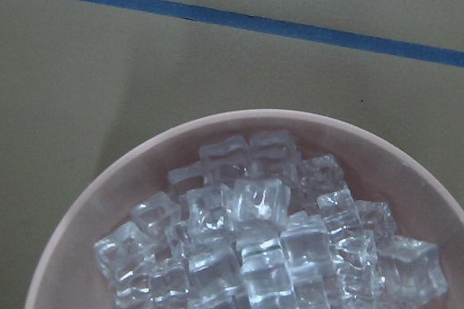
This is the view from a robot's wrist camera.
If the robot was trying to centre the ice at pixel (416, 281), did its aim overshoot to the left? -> yes
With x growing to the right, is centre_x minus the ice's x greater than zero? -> no
